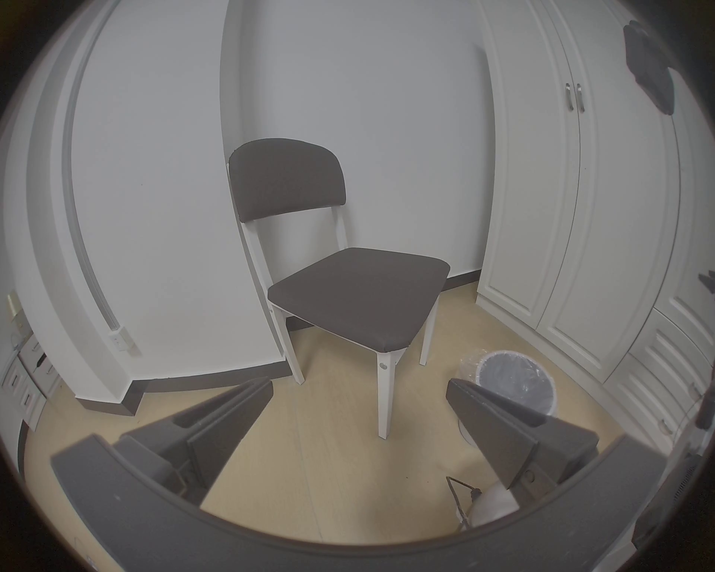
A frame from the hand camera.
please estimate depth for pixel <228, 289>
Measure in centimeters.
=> 50.6
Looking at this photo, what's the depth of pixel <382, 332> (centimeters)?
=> 29.1
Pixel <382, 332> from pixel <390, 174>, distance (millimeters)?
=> 758
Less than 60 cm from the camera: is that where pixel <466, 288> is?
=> No.
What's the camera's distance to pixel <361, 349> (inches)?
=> 32.8
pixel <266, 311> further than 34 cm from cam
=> Yes.
